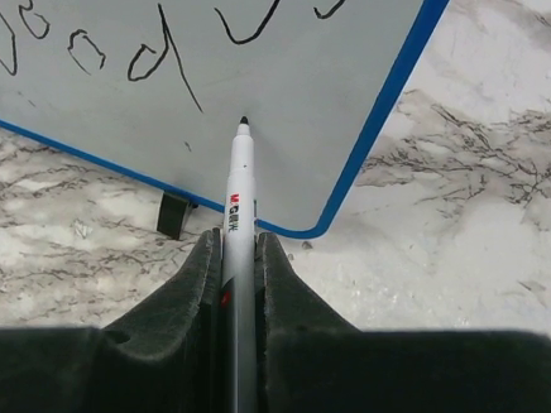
What distance is there between the point at (296, 159) and the point at (511, 148) (centimeters)? Digits only. 15.6
Does the point at (228, 131) or the point at (408, 250) sit farther from the camera? point at (408, 250)
What's the depth of the point at (511, 148) in this frame (centimeters)? Digits only. 29.3
